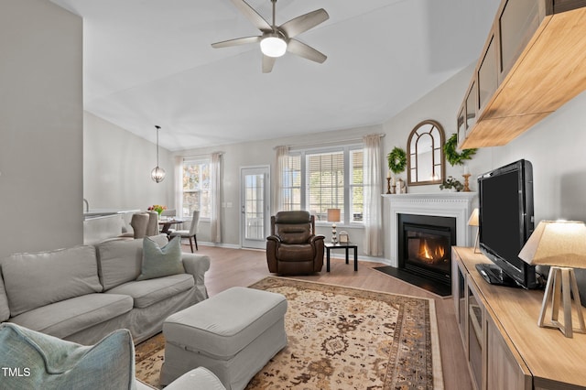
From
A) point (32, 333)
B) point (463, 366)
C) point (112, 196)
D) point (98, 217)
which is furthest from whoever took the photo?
point (112, 196)

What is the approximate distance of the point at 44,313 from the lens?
1.87m

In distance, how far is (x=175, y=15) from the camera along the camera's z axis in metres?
2.79

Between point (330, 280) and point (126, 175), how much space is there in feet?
18.1

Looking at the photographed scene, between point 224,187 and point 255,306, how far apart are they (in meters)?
5.25

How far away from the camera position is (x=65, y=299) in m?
2.12

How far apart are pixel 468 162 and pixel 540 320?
2804 mm

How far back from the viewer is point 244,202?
6629 mm

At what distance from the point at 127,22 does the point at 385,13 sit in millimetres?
2734

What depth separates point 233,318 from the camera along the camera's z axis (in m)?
1.81

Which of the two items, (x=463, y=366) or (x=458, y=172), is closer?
(x=463, y=366)

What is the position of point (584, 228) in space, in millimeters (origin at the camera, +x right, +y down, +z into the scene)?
(1267, 145, 1165)

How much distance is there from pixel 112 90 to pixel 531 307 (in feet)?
19.6

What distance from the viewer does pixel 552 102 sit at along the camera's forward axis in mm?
1646

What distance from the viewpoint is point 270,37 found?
232 centimetres

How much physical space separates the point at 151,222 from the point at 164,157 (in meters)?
3.81

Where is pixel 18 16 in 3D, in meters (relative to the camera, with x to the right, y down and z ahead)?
(-2.49, -1.62, 2.43)

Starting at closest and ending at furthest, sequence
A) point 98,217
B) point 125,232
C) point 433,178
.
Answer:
point 98,217 < point 433,178 < point 125,232

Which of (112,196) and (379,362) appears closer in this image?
(379,362)

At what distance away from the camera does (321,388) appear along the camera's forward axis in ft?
5.72

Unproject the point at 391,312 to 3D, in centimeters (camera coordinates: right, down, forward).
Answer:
(104, 124, 283)

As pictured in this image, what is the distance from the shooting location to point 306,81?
402 cm
